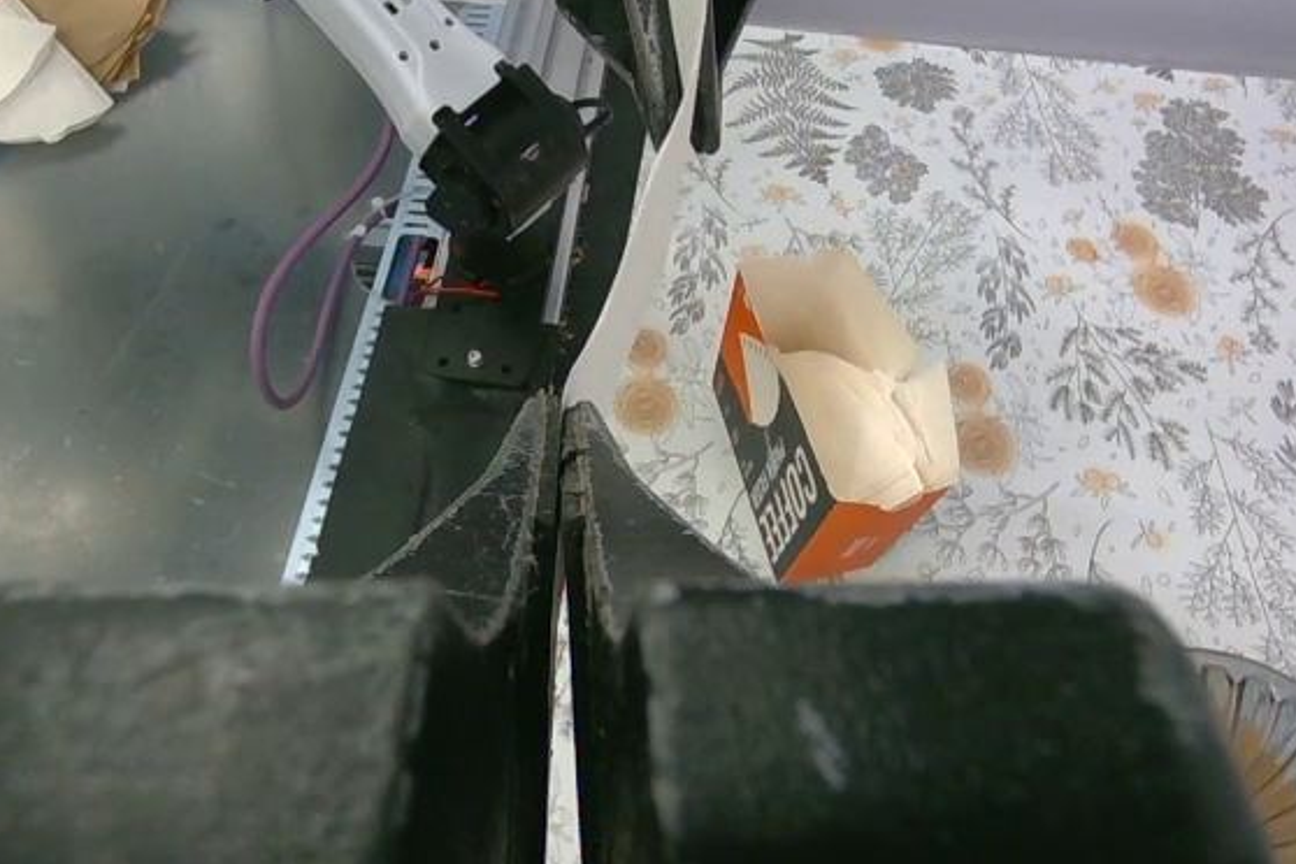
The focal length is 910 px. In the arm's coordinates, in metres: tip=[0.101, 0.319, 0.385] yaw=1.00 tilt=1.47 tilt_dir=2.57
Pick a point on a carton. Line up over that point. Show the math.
Carton: pixel (837, 414)
Where the gripper would land: (568, 752)
Gap right in the image ≈ 0.135 m
Gap up in the image ≈ 0.136 m
Image right, in the arm's axes = (cos(yaw), sin(yaw)) = (cos(1.00), sin(1.00)) = (0.540, 0.841)
Image up, in the arm's axes = (-sin(yaw), cos(yaw)) = (-0.841, 0.540)
Move = gap right * image right + gap up * image up = 0.135 * (0.540, 0.841) + 0.136 * (-0.841, 0.540) = (-0.041, 0.187) m
Goal = tip + move = (0.101, 0.319) + (-0.041, 0.187) = (0.060, 0.506) m
Distance to move = sqrt((-0.041)^2 + 0.187^2) = 0.191 m
Already lined up (within 0.02 m)? 0.191 >= 0.02, so no
